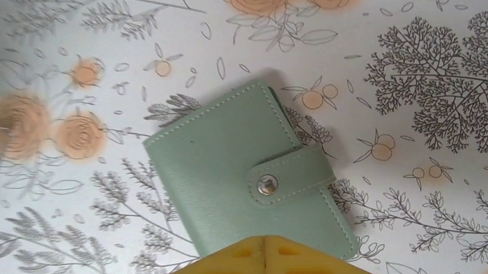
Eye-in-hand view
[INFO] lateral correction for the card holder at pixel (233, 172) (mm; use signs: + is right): -14
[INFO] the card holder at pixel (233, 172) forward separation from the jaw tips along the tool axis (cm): 7
